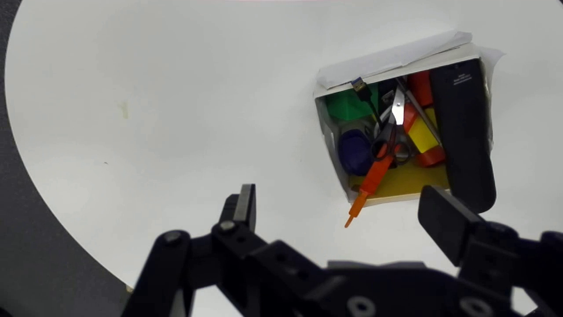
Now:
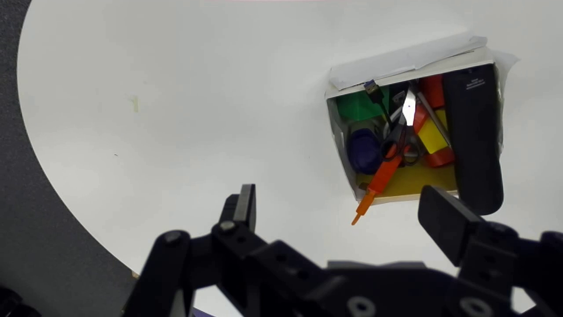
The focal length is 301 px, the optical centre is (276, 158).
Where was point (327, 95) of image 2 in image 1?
[315, 95]
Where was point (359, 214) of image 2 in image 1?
[351, 216]
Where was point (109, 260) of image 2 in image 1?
[102, 275]
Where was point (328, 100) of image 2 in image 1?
[316, 100]
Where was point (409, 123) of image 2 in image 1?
[398, 122]
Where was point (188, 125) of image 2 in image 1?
[178, 131]
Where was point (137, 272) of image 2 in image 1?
[132, 285]
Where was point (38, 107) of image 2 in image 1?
[27, 116]
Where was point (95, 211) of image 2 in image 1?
[85, 221]
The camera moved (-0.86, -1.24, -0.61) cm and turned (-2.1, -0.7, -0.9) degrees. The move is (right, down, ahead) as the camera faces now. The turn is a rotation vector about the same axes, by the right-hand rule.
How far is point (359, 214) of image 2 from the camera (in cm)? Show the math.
Match in image 1: (351, 216)
Lens distortion: small
Without the rotation = (351, 216) rotated by (2.1, 0.7, 0.9) degrees = (354, 206)
Parallax in y = 206 - 214 = -8 px, too small to triangulate
Depth by eye ≈ 43.4 cm
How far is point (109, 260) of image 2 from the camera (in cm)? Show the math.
Match in image 1: (102, 275)
Lens distortion: small
Without the rotation = (102, 275) rotated by (2.1, 0.7, 0.9) degrees = (107, 259)
Parallax in x = 107 - 109 = -2 px, too small to triangulate
Depth by eye ≈ 225.9 cm
